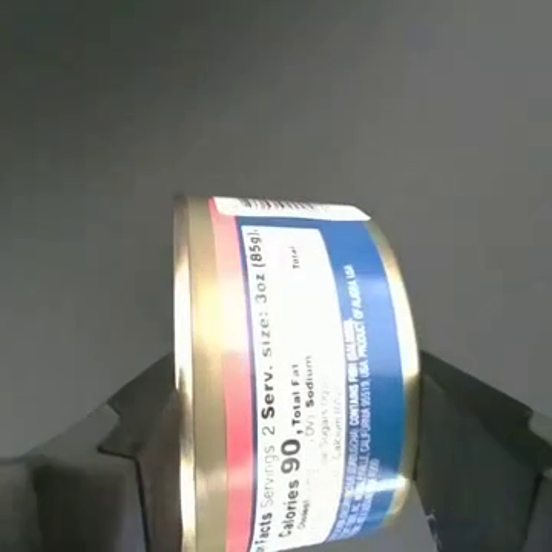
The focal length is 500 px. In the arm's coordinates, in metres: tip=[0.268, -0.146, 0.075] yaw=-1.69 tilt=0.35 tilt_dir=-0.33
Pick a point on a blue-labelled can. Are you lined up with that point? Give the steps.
Blue-labelled can: pixel (289, 376)
Where the gripper would land: (307, 363)
Gap right in the image ≈ -0.007 m
Gap up in the image ≈ 0.003 m
Image right, in the arm's axes = (cos(yaw), sin(yaw)) = (cos(-1.69), sin(-1.69)) = (-0.119, -0.993)
Image up, in the arm's axes = (-sin(yaw), cos(yaw)) = (0.993, -0.119)
Move = gap right × image right + gap up × image up = -0.007 × (-0.119, -0.993) + 0.003 × (0.993, -0.119) = (0.004, 0.007) m
Goal = tip + move = (0.268, -0.146) + (0.004, 0.007) = (0.272, -0.139) m
Length of the move = √(0.004² + 0.007²) = 0.008 m
Lined up (within 0.02 m)? 0.008 < 0.02, so yes
